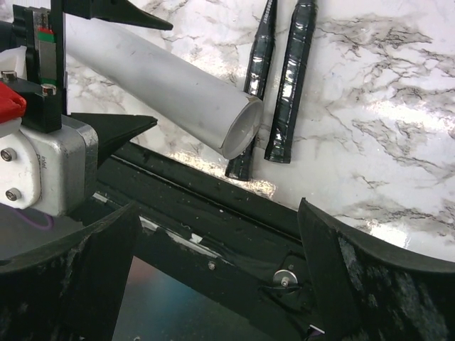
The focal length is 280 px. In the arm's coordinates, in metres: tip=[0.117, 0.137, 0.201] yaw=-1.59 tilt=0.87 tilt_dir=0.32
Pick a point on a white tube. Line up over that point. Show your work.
White tube: at (217, 113)
Where the gripper would land: (284, 177)
Offset right in the image: about -0.045 m
Offset up in the image: about 0.066 m
Image right, in the arm's axes = (cos(yaw), sin(yaw)) = (cos(-1.59), sin(-1.59)) = (-0.019, -1.000)
Image up, in the arm's axes = (-sin(yaw), cos(yaw)) = (1.000, -0.019)
Move = offset right * image right + offset up * image up = -0.045 * (-0.019, -1.000) + 0.066 * (1.000, -0.019) = (0.067, 0.044) m
New position = tip + move = (0.117, 0.137) + (0.067, 0.044) = (0.184, 0.181) m
Distance to move = sqrt(0.067^2 + 0.044^2) = 0.080 m
Already lined up (within 0.02 m)? 0.080 >= 0.02, so no
